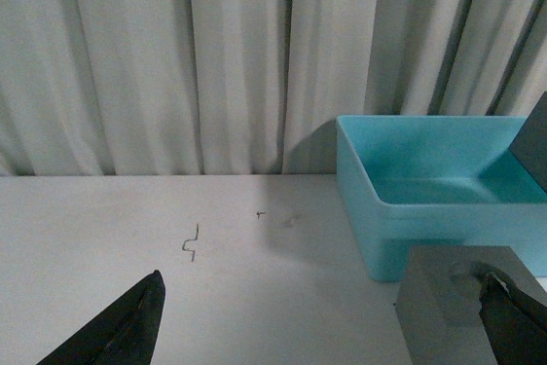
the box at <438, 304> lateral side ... Right
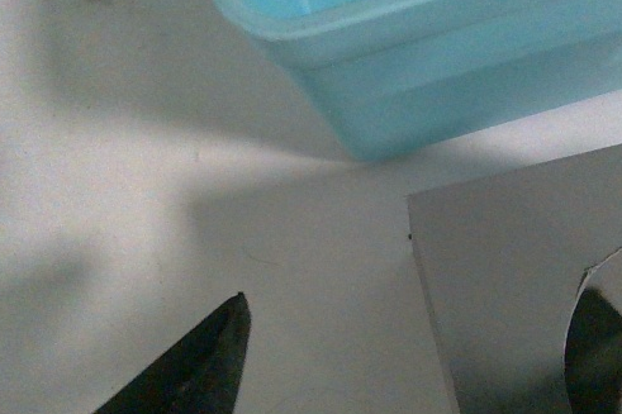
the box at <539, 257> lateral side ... Right
